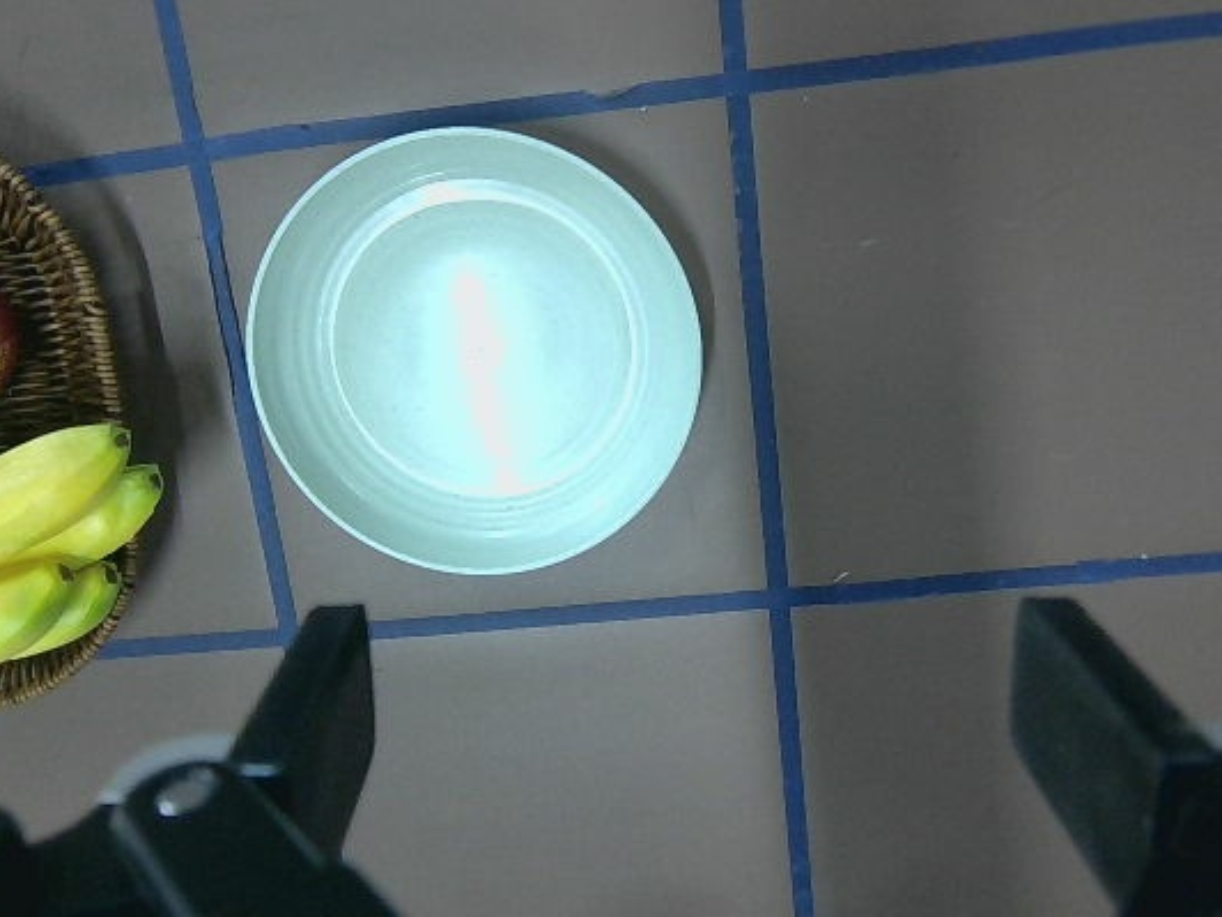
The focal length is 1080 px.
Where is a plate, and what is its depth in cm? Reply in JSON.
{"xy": [474, 336], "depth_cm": 48.0}
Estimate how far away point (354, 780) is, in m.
0.14
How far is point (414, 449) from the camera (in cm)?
49.3
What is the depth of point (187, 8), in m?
0.46
